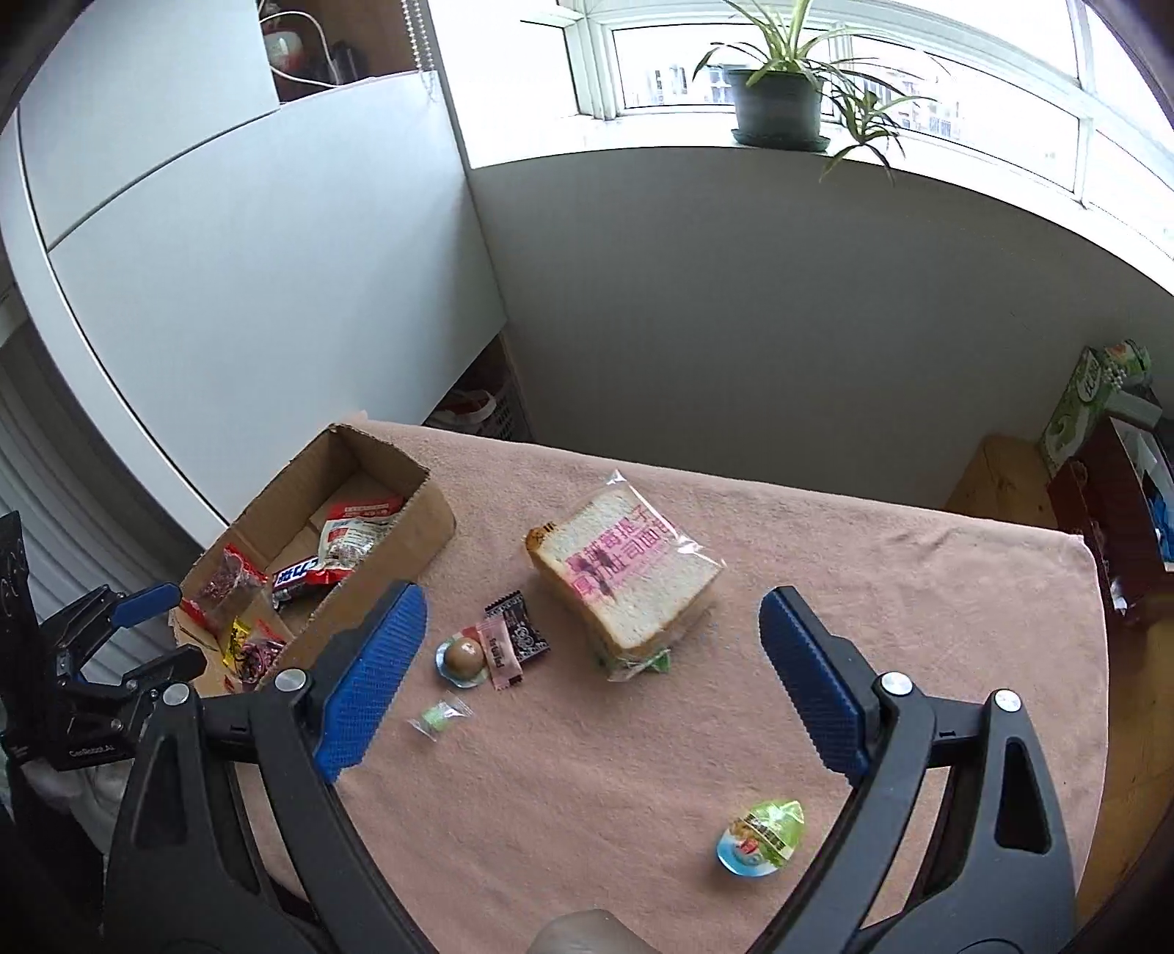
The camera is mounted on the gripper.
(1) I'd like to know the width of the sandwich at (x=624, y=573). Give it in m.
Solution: About 0.080 metres, judging by the image.
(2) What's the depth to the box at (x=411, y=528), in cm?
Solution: Depth: 30.2 centimetres.
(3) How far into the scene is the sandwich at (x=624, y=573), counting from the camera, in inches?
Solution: That's 10.5 inches.
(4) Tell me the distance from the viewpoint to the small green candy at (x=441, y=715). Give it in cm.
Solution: Estimated at 25.0 centimetres.
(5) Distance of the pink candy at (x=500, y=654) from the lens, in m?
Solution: That's 0.269 metres.
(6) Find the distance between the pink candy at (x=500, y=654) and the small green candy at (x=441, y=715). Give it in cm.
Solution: About 5.9 centimetres, straight-line.
